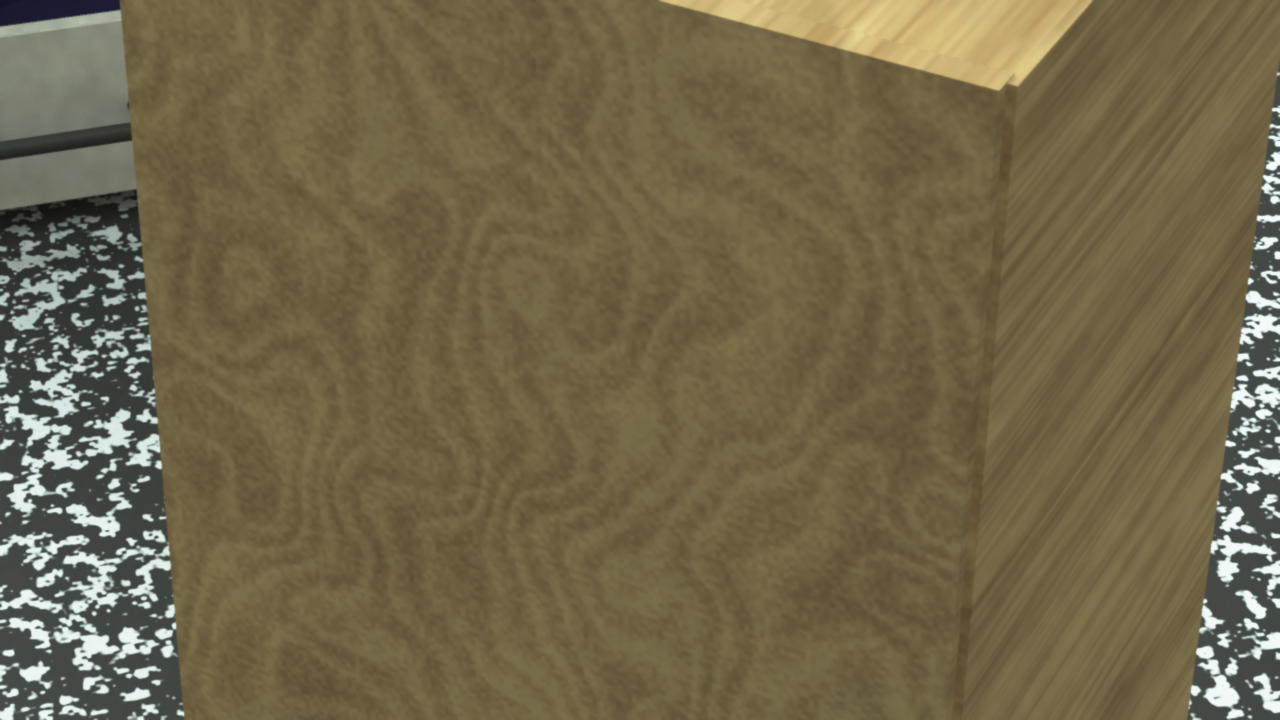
> closer one? point (1031, 432) / point (40, 554)
Tell me briefly.
Point (1031, 432) is closest.
> What distance separates point (909, 489) from the camera? Tell me briefly.
Maybe 105.3 centimetres.
> Please tell me the depth of point (830, 316) as seen from the camera. Tell me briefly.
Roughly 103.2 centimetres from the viewpoint.
> Point (628, 447) and point (1268, 719): distance? Tell me briefly.
It comes to 64.0 centimetres.
> Estimate the distance between the camera and point (628, 447). Tell me briefly.
Approximately 110.2 centimetres.
> What's the depth to point (154, 521)? Tell me briefly.
176.0 centimetres or so.
> What distance separates point (1268, 719) from the camera? Tell me briefly.
163.8 centimetres, roughly.
